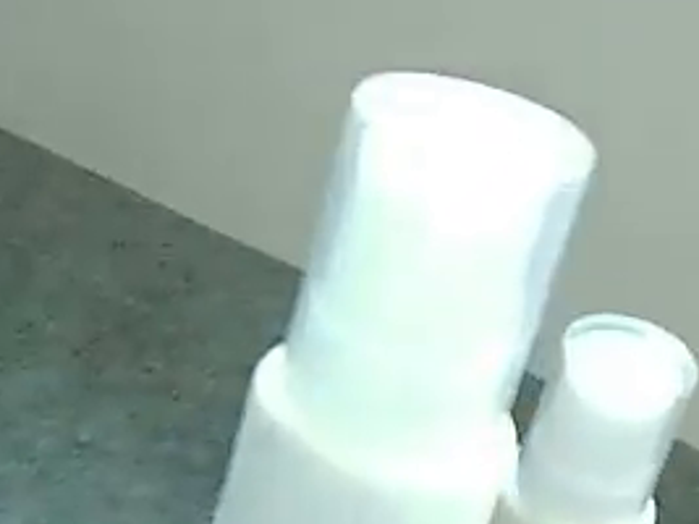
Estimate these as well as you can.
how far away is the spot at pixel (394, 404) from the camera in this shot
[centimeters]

9.5

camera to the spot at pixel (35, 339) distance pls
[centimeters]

36.4

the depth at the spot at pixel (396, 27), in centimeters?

37.0

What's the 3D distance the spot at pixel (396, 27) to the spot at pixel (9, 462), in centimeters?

17.3

